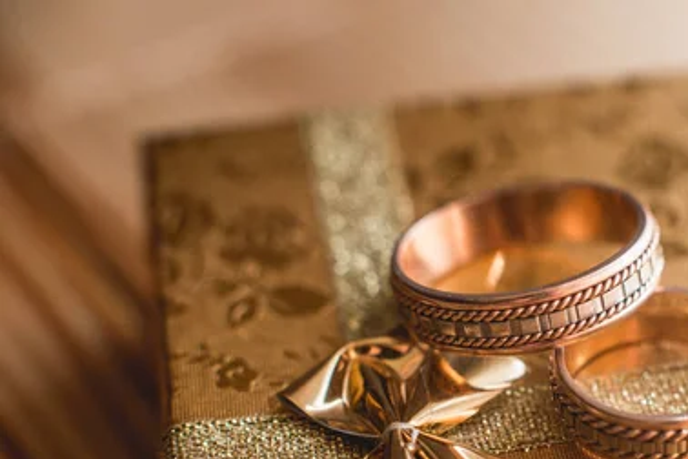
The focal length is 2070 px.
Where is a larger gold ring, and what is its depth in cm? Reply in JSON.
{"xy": [526, 266], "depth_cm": 18.1}
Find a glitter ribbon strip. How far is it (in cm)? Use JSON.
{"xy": [537, 416], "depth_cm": 16.4}
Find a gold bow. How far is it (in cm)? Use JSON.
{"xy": [408, 456], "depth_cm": 15.5}
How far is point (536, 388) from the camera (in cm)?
16.7
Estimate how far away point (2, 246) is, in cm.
22.5
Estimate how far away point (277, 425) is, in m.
0.16
